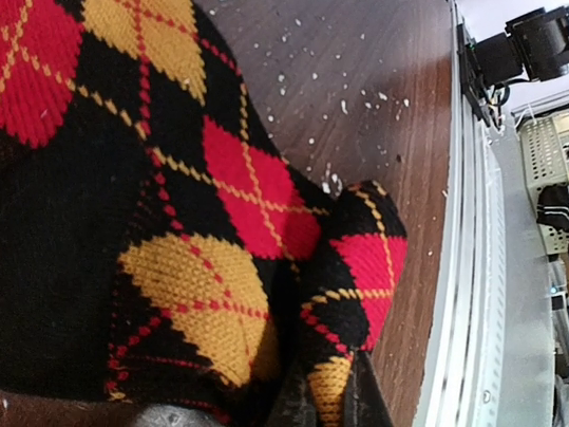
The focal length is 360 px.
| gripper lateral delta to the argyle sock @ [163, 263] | Left 35 mm |
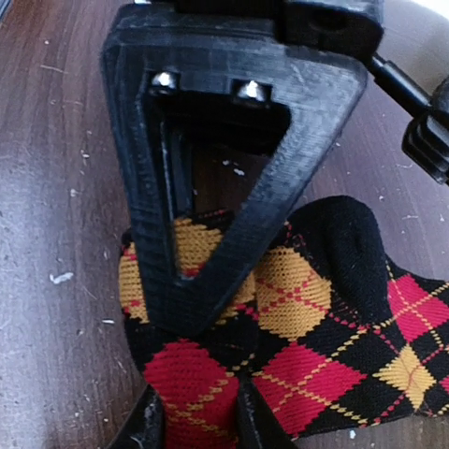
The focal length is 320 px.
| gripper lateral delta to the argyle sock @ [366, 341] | Right 64 mm |
